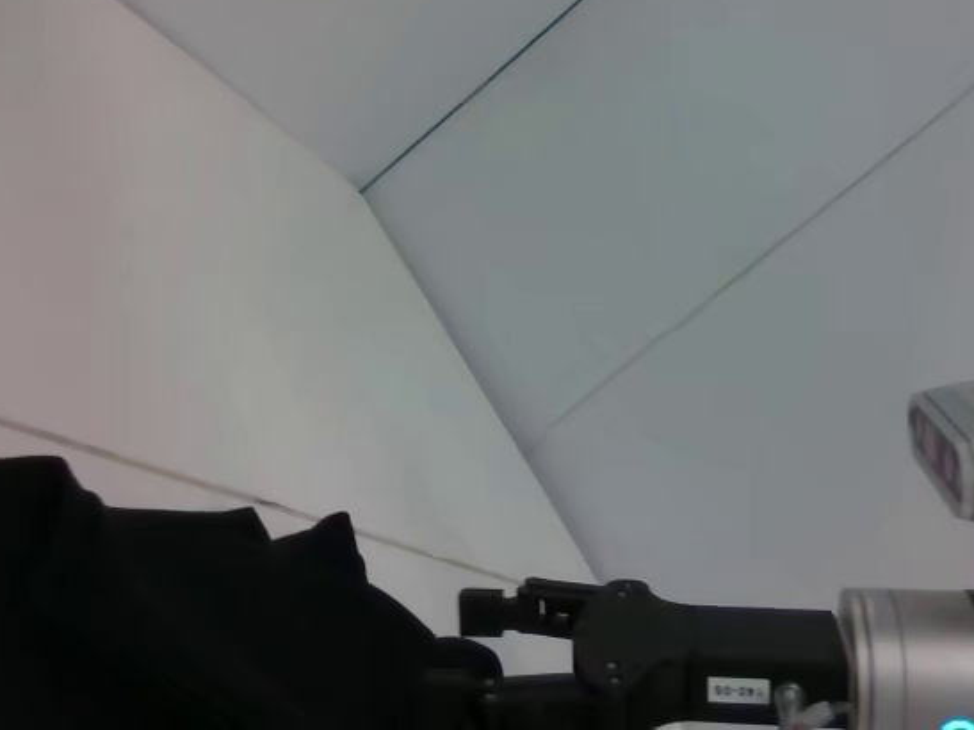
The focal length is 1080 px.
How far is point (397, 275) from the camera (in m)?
1.12
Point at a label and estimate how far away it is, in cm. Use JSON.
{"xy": [727, 689], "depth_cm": 42.0}
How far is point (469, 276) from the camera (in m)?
1.16
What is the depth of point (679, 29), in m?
1.11
